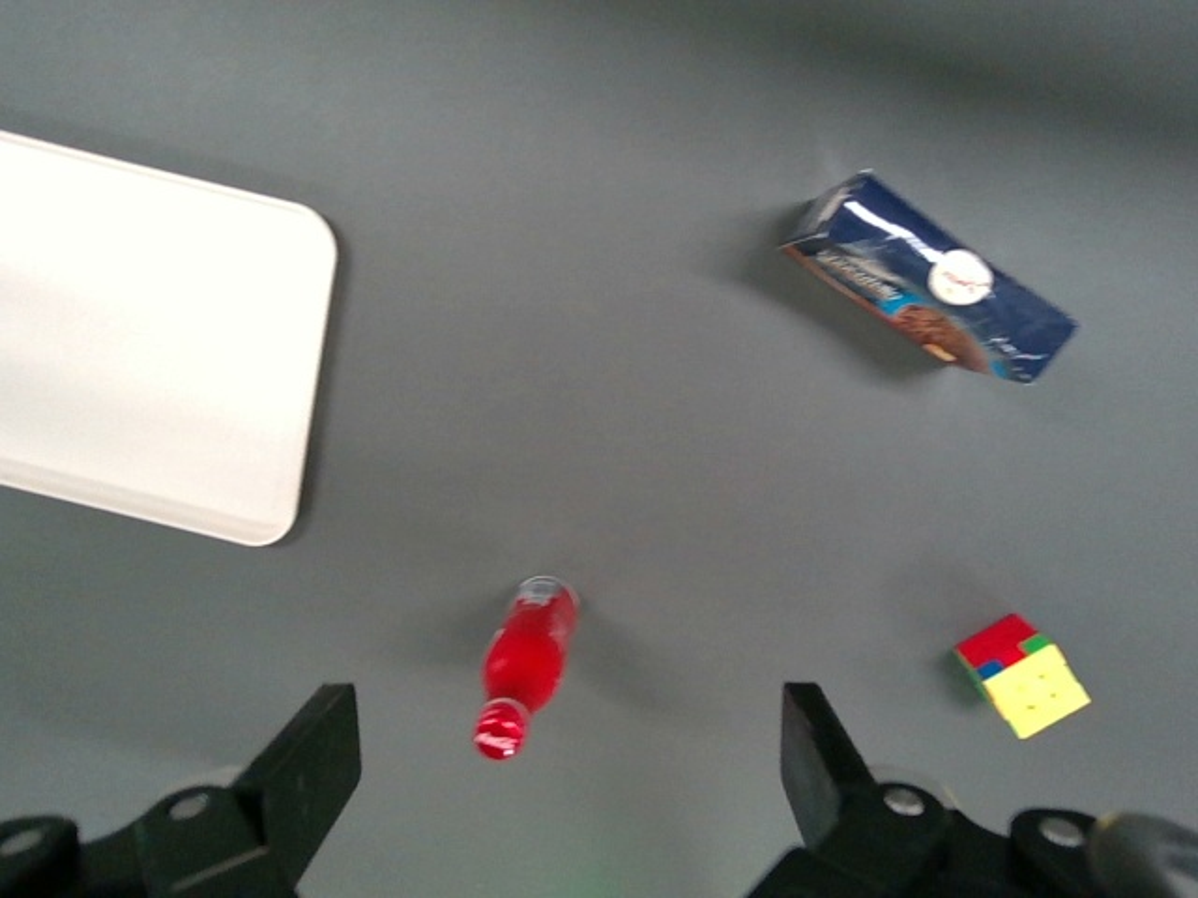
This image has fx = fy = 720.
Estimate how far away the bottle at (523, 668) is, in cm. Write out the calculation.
Real size ≈ 5.0 cm
Edge pixels: (487, 651), (556, 685)
Apparent size = √((556 − 487)² + (685 − 651)²) = 77 px
Distance from the camera = focal length × real size ÷ apparent size = 720 × 5.0 ÷ 77 = 46.8 cm
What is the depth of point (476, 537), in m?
0.573
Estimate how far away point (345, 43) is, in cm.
50.7
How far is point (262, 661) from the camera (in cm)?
60.1
